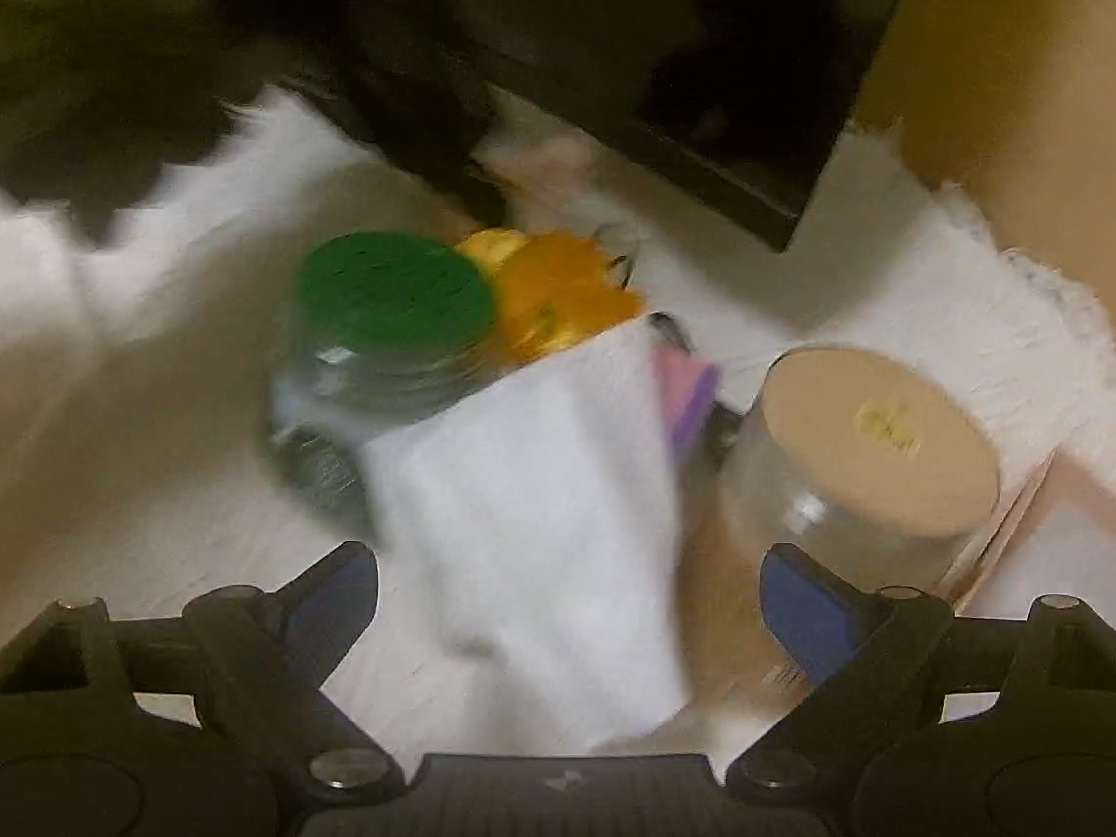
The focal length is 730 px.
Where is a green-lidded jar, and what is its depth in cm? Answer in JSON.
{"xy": [390, 332], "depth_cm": 20.2}
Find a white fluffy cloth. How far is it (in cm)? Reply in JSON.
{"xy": [36, 420], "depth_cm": 22.5}
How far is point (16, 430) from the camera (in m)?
0.22
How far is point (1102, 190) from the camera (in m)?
0.30
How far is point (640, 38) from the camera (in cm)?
30.4
